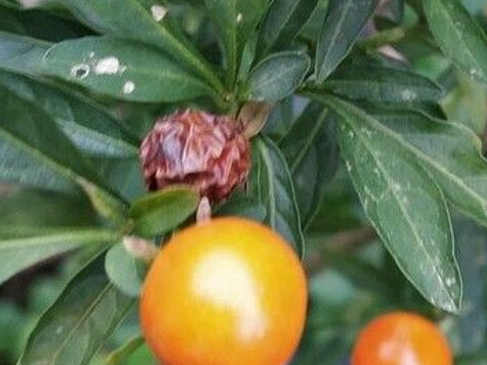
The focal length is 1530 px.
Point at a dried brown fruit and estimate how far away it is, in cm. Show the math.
Pixel: (196, 153)
Edge pixels: (141, 149), (250, 159)
Apparent span = sqrt((250 - 141)^2 + (159 - 149)^2) = 109 px
Real span: about 1.0 cm
Distance = focal length * real span / apparent span = 1530 * 1.0 / 109 = 14.0 cm
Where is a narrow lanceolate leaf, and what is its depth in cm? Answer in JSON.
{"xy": [476, 189], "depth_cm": 15.0}
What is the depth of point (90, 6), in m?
0.143
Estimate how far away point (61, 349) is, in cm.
14.1
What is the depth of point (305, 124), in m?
0.173
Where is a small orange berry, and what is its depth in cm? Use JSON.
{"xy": [225, 305], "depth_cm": 12.5}
